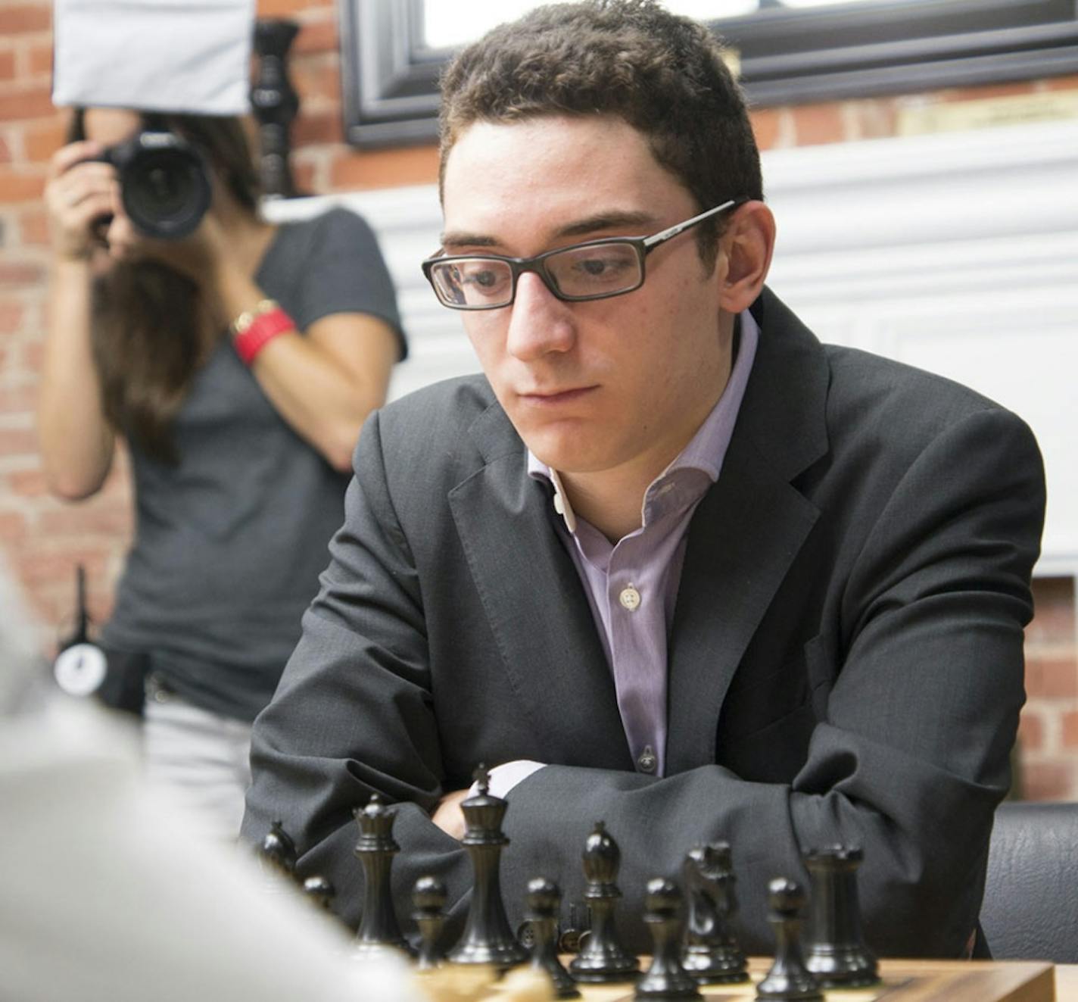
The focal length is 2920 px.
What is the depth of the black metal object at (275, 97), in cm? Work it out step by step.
Endpoints: (275, 18), (275, 197)
Physical size ≈ 18.4 cm
Size in pixels = 197 − 18 = 179 px
Depth = focal length × physical size ÷ size in pixels = 2920 × 18.4 ÷ 179 = 300.2 cm
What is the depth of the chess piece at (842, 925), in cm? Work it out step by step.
Endpoints: (825, 848), (845, 989)
Physical size ≈ 5.9 cm
Size in pixels = √((845 − 825)² + (989 − 848)²) = 142 px
Depth = focal length × physical size ÷ size in pixels = 2920 × 5.9 ÷ 142 = 121.3 cm
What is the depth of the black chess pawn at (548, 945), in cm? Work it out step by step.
Endpoints: (537, 878), (560, 999)
Physical size ≈ 5.1 cm
Size in pixels = √((560 − 537)² + (999 − 878)²) = 123 px
Depth = focal length × physical size ÷ size in pixels = 2920 × 5.1 ÷ 123 = 121.1 cm
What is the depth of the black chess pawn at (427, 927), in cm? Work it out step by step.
Endpoints: (429, 875), (429, 967)
Physical size ≈ 3.9 cm
Size in pixels = 967 − 875 = 92 px
Depth = focal length × physical size ÷ size in pixels = 2920 × 3.9 ÷ 92 = 123.8 cm
